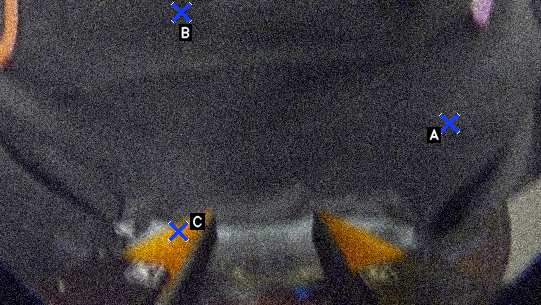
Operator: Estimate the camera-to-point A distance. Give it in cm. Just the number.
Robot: 51.5
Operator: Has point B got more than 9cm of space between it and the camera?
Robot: yes
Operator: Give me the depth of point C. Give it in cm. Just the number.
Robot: 12.3
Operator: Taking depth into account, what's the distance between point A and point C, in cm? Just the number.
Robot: 77.5
